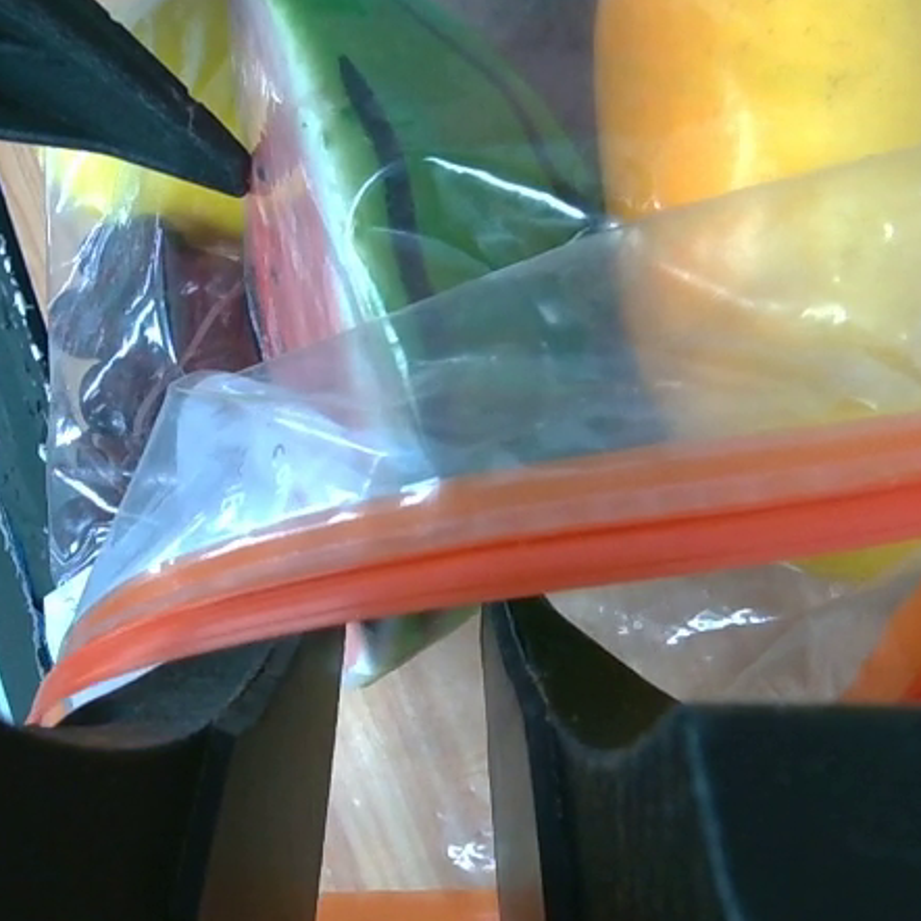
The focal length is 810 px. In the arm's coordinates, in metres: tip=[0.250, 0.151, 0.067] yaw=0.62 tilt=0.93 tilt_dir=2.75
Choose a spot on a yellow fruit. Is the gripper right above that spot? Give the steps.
Yellow fruit: pixel (176, 15)
Going straight down, the gripper lands at: (415, 565)
Error right in the image ≈ -0.058 m
Error up in the image ≈ 0.108 m
Image right, in the arm's axes = (cos(yaw), sin(yaw)) = (cos(0.62), sin(0.62)) = (0.814, 0.581)
Image up, in the arm's axes = (-sin(yaw), cos(yaw)) = (-0.581, 0.814)
Move = error right · image right + error up · image up = -0.058 · (0.814, 0.581) + 0.108 · (-0.581, 0.814) = (-0.110, 0.054) m
New position = tip + move = (0.250, 0.151) + (-0.110, 0.054) = (0.140, 0.205) m
Length of the move = √((-0.110)² + 0.054²) = 0.123 m
Lined up (within 0.02 m)? 0.123 ≥ 0.02, so no
